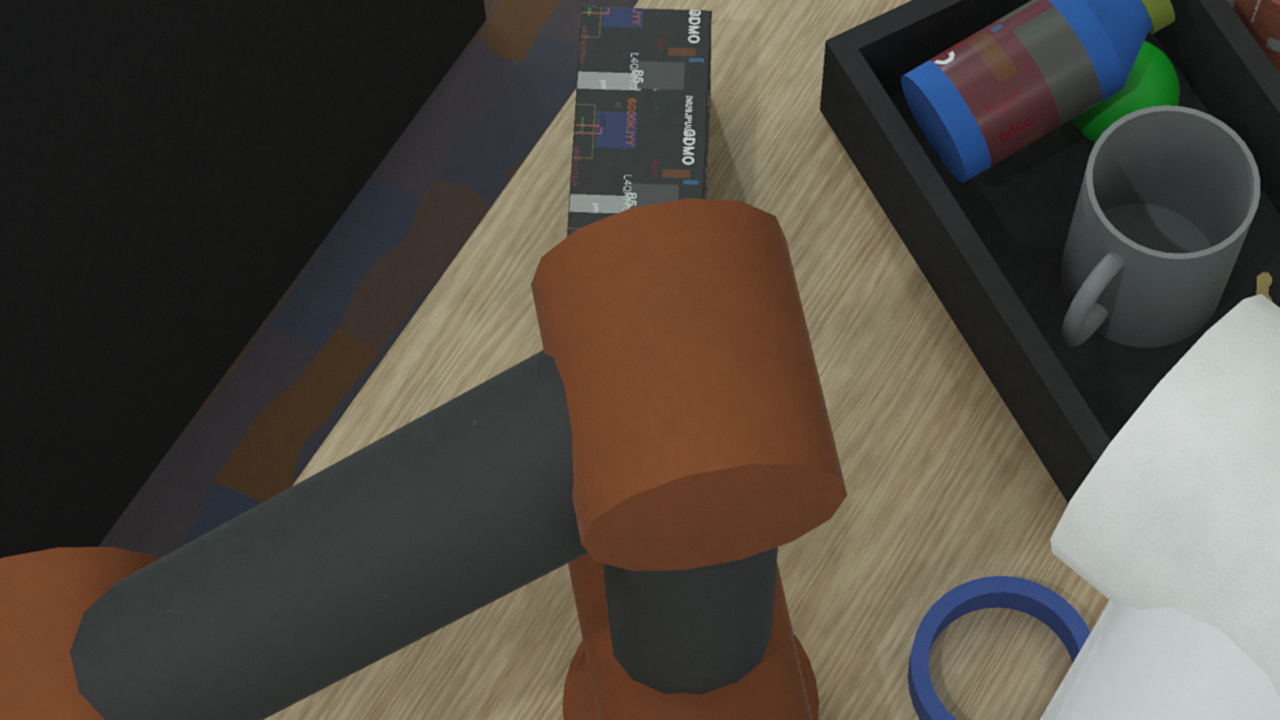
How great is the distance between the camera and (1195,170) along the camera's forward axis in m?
1.46

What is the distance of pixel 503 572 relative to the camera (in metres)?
1.02

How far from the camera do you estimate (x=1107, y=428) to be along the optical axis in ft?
4.79

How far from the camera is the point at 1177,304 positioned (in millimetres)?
1430

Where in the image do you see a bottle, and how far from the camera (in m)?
(1027,76), 1.422 m

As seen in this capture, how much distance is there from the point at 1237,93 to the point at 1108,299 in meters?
0.14

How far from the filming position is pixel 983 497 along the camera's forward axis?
1448 mm

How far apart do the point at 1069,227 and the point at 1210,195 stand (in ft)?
0.27

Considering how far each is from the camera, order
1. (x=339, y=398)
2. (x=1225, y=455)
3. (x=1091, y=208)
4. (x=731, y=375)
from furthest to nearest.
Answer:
(x=339, y=398) > (x=1091, y=208) > (x=731, y=375) > (x=1225, y=455)

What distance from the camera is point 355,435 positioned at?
4.818 ft

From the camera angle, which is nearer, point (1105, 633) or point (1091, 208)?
point (1105, 633)

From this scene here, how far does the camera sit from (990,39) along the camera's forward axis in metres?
1.43

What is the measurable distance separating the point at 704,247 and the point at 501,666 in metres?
0.48

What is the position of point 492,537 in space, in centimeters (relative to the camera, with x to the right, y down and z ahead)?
(-5.3, 6.4, 100.9)

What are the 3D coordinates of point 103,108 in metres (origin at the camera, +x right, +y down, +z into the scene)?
(-0.337, -0.158, 1.746)

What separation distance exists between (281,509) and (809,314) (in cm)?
50.7

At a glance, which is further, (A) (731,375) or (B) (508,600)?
(B) (508,600)

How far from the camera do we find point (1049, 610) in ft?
4.59
